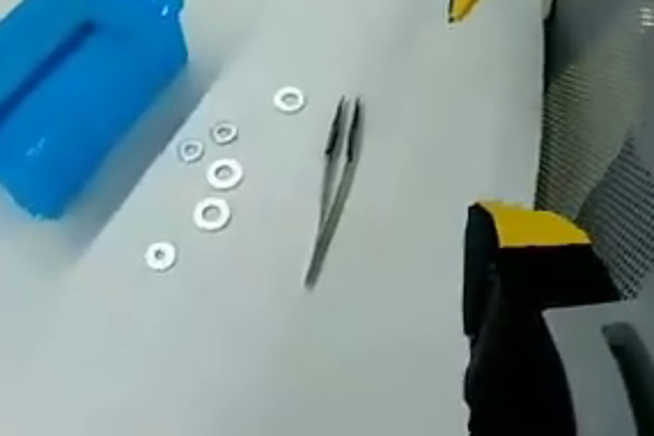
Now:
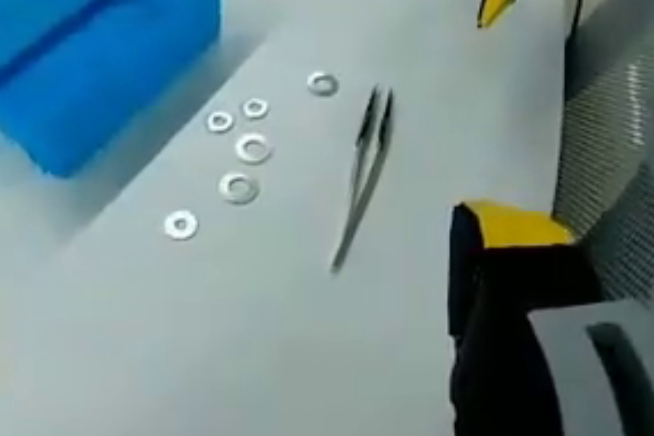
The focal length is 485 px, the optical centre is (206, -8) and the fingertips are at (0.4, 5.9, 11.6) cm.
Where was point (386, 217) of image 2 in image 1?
[362, 230]
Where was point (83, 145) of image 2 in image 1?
[66, 186]
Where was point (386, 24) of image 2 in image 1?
[354, 26]
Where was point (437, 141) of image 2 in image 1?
[413, 145]
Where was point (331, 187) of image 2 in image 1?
[301, 204]
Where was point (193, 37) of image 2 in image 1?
[161, 67]
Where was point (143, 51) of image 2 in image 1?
[113, 86]
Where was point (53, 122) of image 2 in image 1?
[37, 166]
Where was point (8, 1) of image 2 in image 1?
out of view
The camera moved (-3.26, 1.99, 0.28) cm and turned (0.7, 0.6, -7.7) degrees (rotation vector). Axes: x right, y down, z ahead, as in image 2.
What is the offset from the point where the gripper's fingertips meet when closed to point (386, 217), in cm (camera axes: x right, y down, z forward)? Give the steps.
Match in image 1: (362, 230)
Lens distortion: too large to triangulate
Depth by eye ≈ 21.4 cm
Right of the camera ≈ 9.1 cm
Down from the camera ≈ 11.4 cm
Offset = (right, down, depth) - fingertips = (9.1, 11.4, 21.4) - (0.4, 5.9, 11.6) = (8.7, 5.5, 9.8) cm
Would the fingertips close on that exact spot? no
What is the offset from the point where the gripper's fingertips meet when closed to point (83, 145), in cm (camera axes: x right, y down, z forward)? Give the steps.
Match in image 1: (66, 186)
Lens distortion: too large to triangulate
Depth by eye ≈ 24.6 cm
Right of the camera ≈ -6.6 cm
Down from the camera ≈ 8.2 cm
Offset = (right, down, depth) - fingertips = (-6.6, 8.2, 24.6) - (0.4, 5.9, 11.6) = (-7.0, 2.3, 13.0) cm
Would the fingertips close on that exact spot? no
